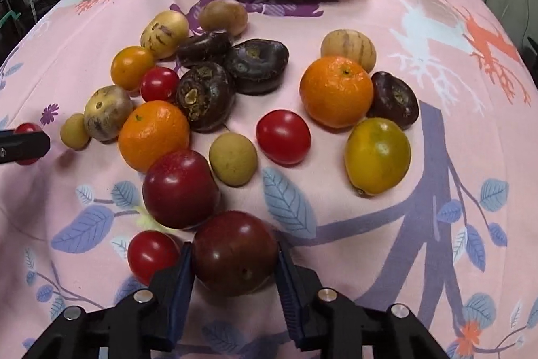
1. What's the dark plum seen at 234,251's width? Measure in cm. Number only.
3.9
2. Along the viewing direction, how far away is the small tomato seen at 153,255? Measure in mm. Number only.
116
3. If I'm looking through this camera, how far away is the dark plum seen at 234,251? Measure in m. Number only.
0.101
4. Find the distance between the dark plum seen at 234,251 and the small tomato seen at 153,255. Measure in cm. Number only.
4.4
